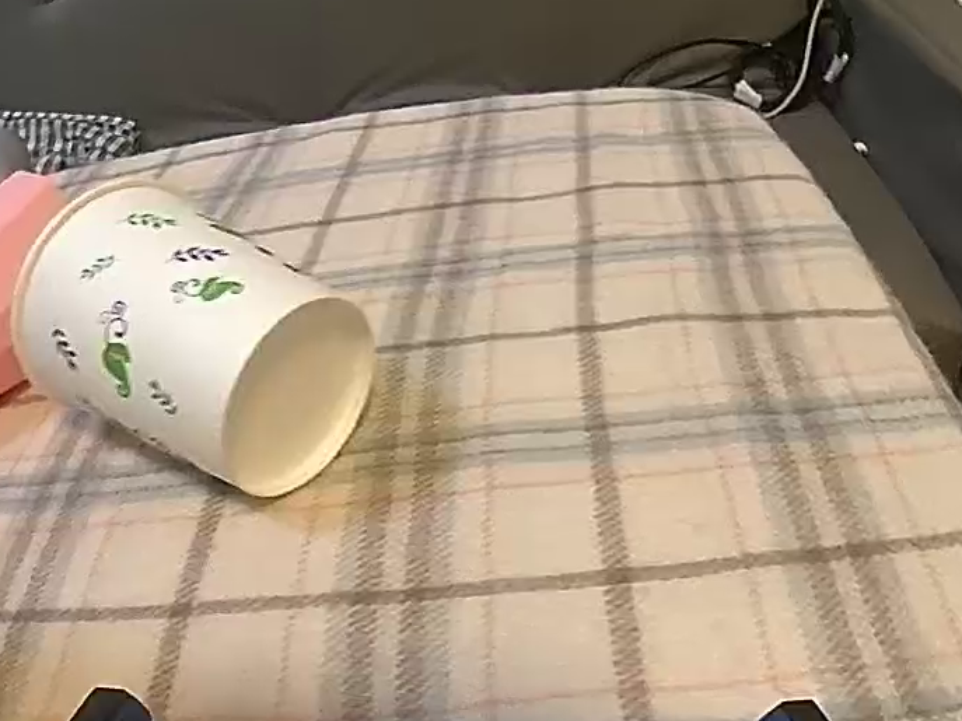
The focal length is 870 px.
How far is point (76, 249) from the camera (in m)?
0.204
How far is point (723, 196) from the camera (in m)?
0.305
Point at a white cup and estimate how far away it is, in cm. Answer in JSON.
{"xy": [157, 321], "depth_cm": 19.1}
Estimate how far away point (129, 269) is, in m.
0.198
